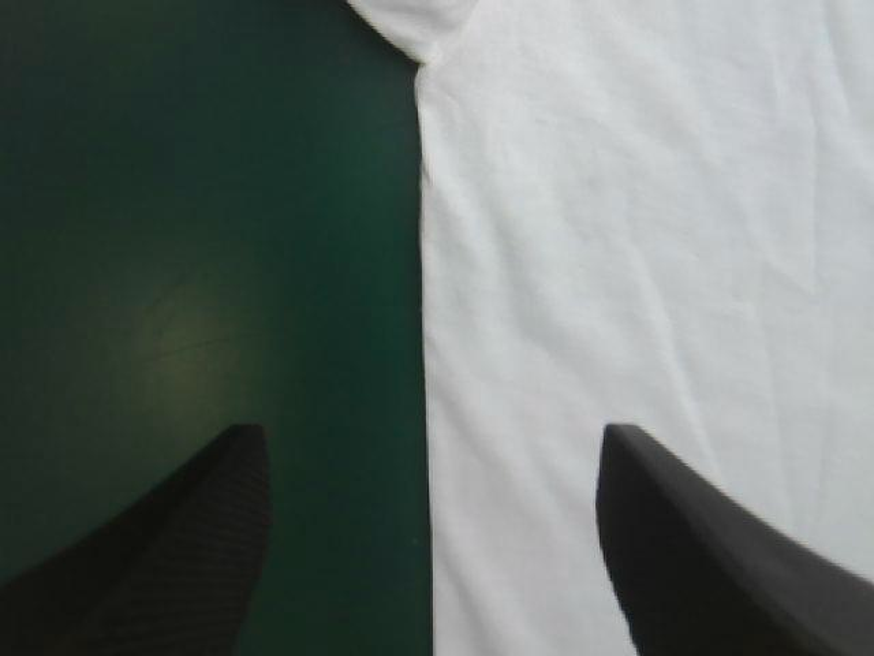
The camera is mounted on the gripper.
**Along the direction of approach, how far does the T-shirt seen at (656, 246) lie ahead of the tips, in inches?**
4.1 in

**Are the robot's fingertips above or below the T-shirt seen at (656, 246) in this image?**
below

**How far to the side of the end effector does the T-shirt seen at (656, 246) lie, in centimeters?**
right by 7.0 cm

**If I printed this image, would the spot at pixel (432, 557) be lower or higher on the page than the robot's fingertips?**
lower

